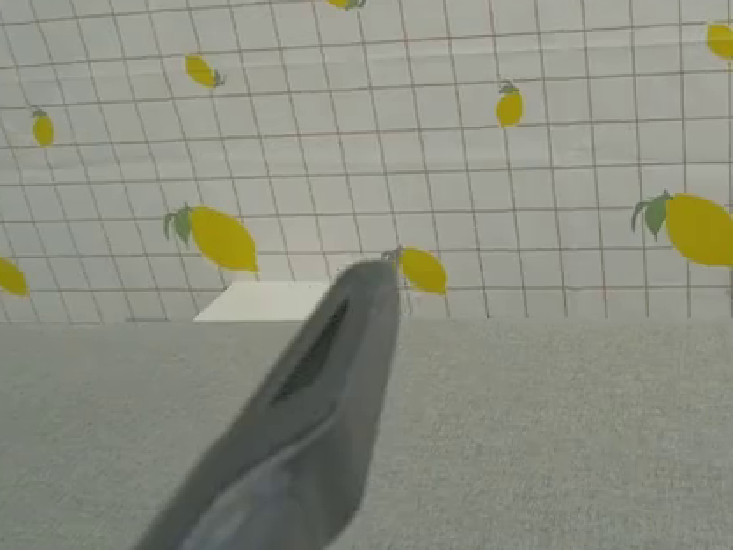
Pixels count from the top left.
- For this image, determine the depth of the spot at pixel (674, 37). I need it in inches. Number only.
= 32.9
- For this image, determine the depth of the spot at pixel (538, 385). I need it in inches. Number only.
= 16.3
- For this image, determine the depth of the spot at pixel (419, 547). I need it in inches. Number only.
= 12.9
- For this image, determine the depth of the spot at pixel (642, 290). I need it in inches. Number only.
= 38.2
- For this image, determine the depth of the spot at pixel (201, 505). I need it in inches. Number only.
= 3.2
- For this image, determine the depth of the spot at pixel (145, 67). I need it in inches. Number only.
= 42.0
